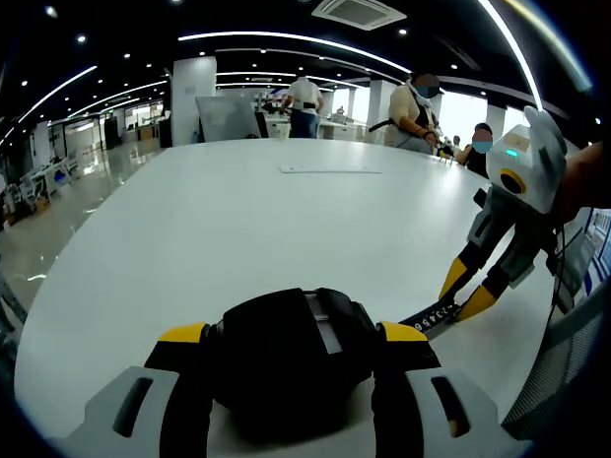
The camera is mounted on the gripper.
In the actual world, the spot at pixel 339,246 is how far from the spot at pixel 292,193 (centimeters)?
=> approx. 17.4 cm
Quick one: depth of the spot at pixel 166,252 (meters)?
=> approx. 0.216 m
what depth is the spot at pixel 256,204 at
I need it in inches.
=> approx. 13.6 in
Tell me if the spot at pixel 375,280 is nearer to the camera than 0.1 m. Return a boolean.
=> false
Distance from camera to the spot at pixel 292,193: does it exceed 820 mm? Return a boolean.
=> false
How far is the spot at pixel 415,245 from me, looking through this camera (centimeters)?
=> approx. 27.9 cm
